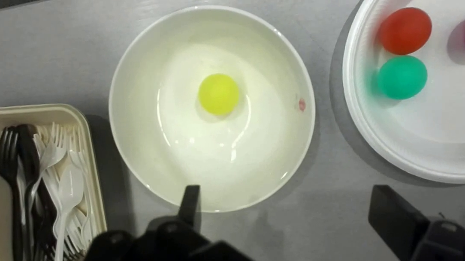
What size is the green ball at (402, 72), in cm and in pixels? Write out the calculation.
Actual span ≈ 3.8 cm
Edges: (402, 56), (402, 99)
Span in the image = 99 − 56 = 43 px
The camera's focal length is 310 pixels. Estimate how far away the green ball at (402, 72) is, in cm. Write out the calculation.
Depth = focal length × actual span / span in the image = 310 × 3.8 / 43 = 27.4 cm
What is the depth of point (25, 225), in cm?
38.0
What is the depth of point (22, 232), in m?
0.383
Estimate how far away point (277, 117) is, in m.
0.309
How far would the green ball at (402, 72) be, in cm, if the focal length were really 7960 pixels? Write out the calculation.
Depth = focal length × actual span / span in the image = 7960 × 3.8 / 43 = 703.4 cm
